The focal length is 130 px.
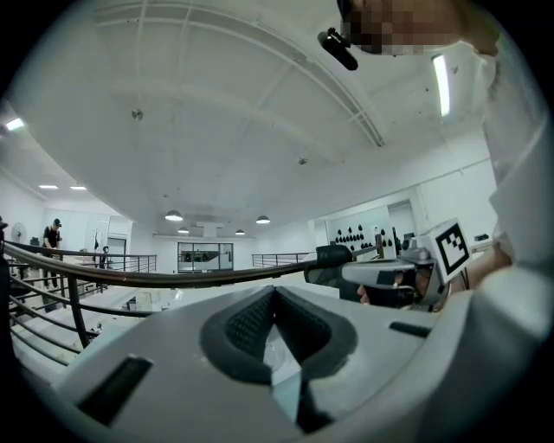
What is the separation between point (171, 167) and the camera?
2.836 metres

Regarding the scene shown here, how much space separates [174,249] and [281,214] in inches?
209.57

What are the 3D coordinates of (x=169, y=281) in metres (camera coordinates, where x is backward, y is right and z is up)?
(-0.513, -0.540, -0.310)

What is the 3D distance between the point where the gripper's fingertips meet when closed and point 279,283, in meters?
0.410

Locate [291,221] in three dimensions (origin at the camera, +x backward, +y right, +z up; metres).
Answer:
(-5.077, 0.590, -0.059)

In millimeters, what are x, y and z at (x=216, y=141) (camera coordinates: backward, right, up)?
(-2519, -1334, 1780)

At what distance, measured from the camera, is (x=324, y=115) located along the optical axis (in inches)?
82.81

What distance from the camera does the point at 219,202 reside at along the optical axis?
5.104m

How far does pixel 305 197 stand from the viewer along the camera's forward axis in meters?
4.541

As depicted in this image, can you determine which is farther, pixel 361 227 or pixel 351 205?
pixel 361 227

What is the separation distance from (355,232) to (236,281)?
5.290 metres

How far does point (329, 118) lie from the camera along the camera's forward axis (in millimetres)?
2153

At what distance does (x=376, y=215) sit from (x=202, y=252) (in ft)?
24.212

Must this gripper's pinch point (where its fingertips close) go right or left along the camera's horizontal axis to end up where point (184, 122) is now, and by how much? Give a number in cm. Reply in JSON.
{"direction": "left", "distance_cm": 178.0}

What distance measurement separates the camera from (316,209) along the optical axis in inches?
165.25

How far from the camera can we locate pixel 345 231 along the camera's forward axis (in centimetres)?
510.2

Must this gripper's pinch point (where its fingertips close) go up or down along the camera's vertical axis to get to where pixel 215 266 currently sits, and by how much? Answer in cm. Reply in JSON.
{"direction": "down", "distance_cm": 204.8}

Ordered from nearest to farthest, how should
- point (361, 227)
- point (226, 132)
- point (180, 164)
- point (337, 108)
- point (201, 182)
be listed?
point (337, 108)
point (226, 132)
point (180, 164)
point (201, 182)
point (361, 227)

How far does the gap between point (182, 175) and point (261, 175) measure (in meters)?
2.426

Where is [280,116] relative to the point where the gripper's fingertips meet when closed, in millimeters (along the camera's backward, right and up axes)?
(-2047, 84, 2101)

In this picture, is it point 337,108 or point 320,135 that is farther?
point 320,135

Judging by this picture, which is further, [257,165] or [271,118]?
[257,165]

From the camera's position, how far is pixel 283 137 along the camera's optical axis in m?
2.660

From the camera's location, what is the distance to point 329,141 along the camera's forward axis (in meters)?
2.794

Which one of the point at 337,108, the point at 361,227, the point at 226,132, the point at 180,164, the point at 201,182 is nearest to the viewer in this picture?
the point at 337,108

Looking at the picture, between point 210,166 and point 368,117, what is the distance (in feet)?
12.778

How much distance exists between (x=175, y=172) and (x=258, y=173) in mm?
2465
